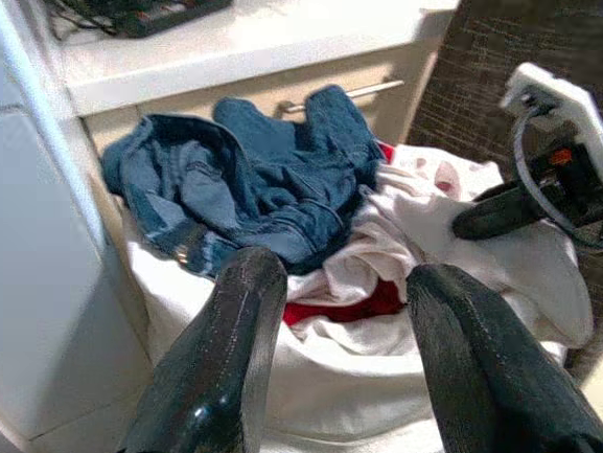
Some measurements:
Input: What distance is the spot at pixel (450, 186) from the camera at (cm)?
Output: 40 cm
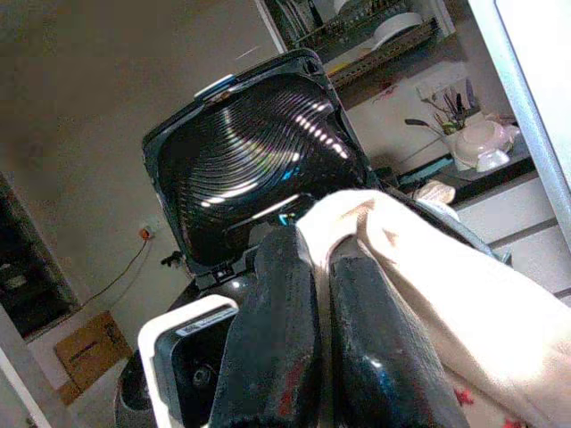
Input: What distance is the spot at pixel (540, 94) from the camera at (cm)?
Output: 30 cm
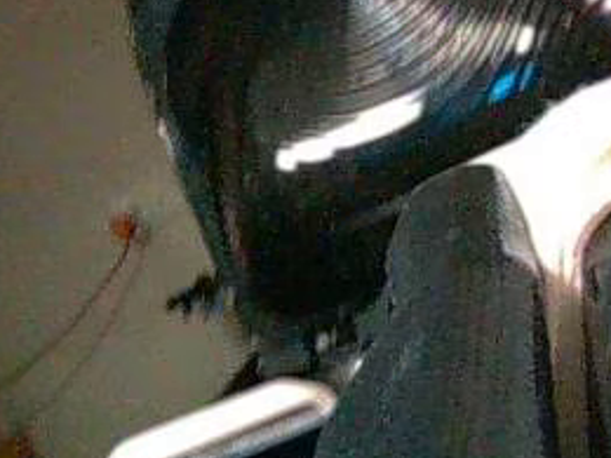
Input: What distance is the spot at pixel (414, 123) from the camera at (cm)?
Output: 76 cm
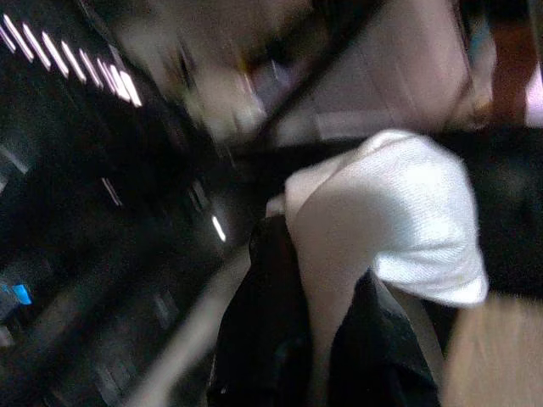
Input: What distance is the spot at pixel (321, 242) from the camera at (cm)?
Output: 7 cm
